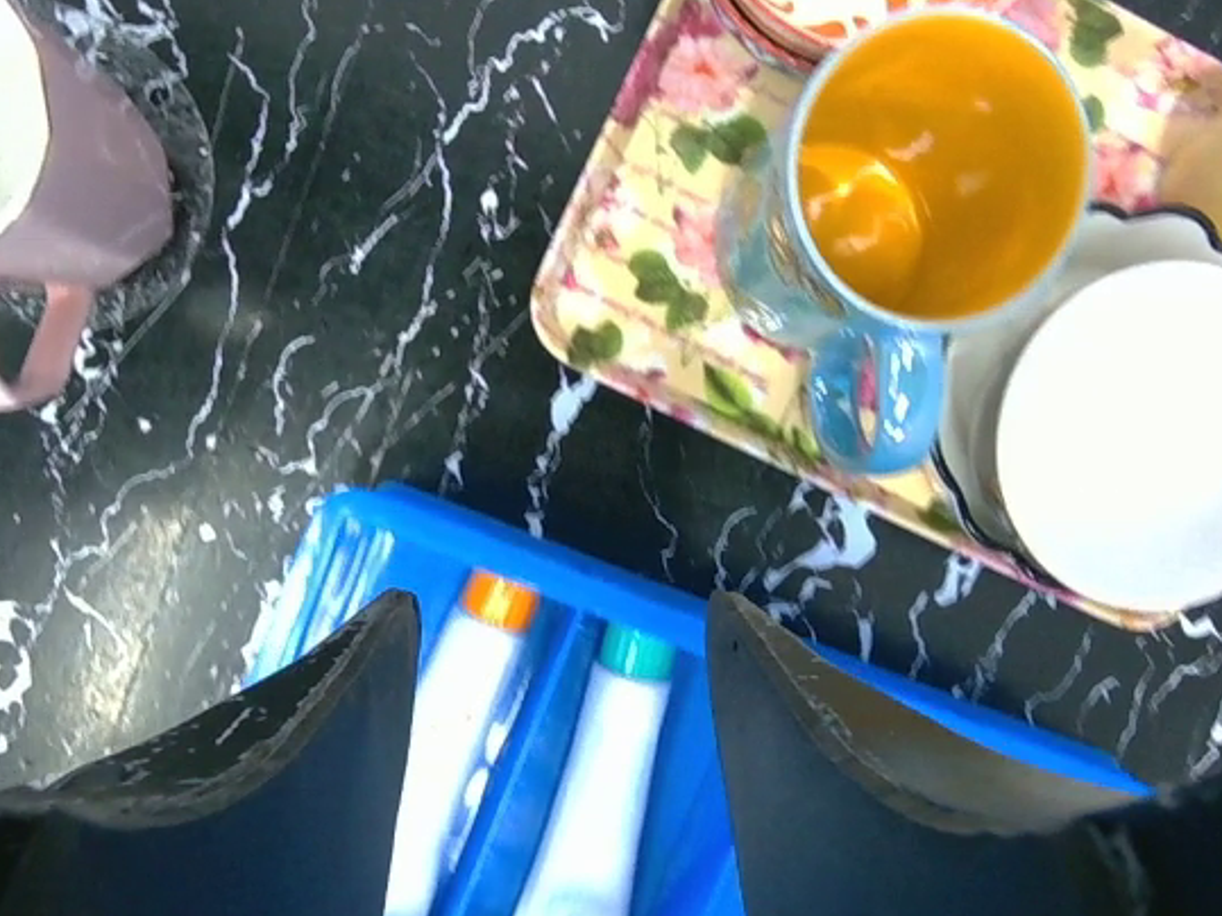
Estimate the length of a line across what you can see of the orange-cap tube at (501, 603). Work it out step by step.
Real span ≈ 2.6 cm
Opposite edges: (466, 589), (531, 615)
Apparent span = √((531 − 466)² + (615 − 589)²) = 70 px
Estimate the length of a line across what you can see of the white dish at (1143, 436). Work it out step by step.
Real span ≈ 11.3 cm
Opposite edges: (1143, 266), (1143, 608)
Apparent span = 608 − 266 = 342 px
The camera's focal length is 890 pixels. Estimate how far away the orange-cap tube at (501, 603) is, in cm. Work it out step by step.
Depth = focal length × real span / apparent span = 890 × 2.6 / 70 = 33.1 cm
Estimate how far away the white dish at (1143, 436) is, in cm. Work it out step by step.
Depth = focal length × real span / apparent span = 890 × 11.3 / 342 = 29.4 cm
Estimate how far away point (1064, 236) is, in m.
0.24
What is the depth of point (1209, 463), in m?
0.30
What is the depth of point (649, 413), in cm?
36.0
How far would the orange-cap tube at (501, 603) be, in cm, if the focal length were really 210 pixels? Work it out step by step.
Depth = focal length × real span / apparent span = 210 × 2.6 / 70 = 7.8 cm
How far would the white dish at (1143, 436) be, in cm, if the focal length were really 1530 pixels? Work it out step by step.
Depth = focal length × real span / apparent span = 1530 × 11.3 / 342 = 50.6 cm
